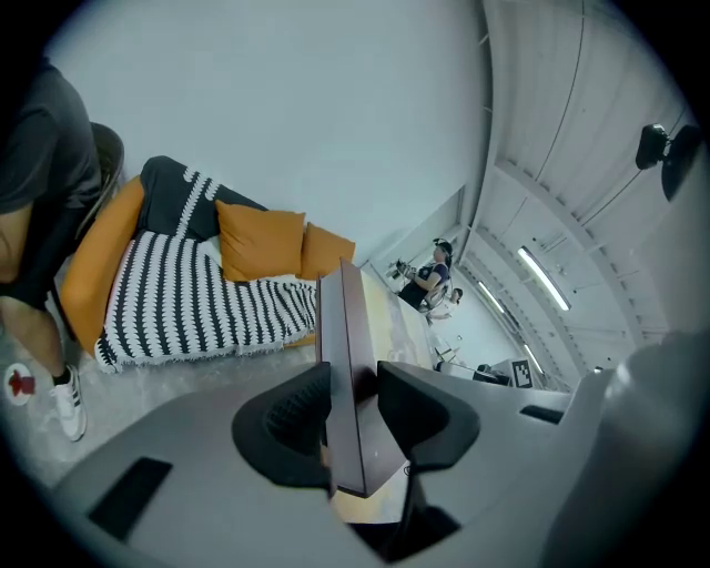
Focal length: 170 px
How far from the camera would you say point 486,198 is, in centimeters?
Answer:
~207.0 centimeters.
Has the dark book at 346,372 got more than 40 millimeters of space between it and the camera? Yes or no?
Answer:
Yes.
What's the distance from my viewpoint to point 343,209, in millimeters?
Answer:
~1227 millimeters.
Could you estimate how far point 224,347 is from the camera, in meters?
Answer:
~0.520 meters.
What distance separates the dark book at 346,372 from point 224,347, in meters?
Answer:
~0.666 meters.
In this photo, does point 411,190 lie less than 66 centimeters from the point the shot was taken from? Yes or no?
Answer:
No.
